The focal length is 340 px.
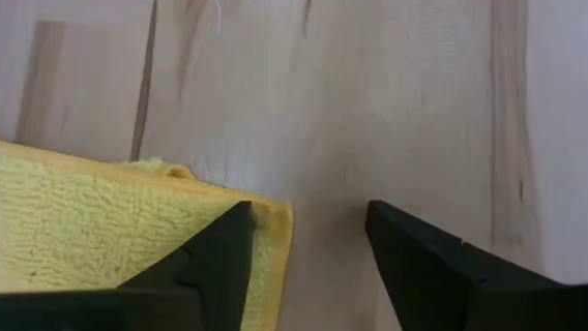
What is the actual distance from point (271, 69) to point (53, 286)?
93 millimetres

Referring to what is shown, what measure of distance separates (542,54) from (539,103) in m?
0.015

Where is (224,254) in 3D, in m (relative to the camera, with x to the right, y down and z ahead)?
(-0.014, 0.018, 0.070)

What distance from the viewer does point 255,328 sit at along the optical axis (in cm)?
9.8

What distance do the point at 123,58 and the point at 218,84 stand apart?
0.033 m

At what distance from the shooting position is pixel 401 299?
8.5 centimetres

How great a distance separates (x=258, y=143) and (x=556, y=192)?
3.48 inches

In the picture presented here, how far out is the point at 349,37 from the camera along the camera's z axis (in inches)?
4.07

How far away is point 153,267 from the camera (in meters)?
0.063

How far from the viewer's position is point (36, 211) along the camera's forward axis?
0.099 m

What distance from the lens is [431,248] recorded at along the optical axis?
7.4 centimetres

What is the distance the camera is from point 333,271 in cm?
10.0

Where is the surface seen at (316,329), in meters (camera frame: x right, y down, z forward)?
(0.006, 0.048, 0.099)

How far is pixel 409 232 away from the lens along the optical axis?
0.080m

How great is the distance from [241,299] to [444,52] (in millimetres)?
92

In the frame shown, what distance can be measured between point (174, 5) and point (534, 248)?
0.433 ft

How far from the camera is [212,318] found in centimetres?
6.3

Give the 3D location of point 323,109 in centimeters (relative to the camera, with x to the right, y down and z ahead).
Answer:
(0.9, -1.7, 10.3)
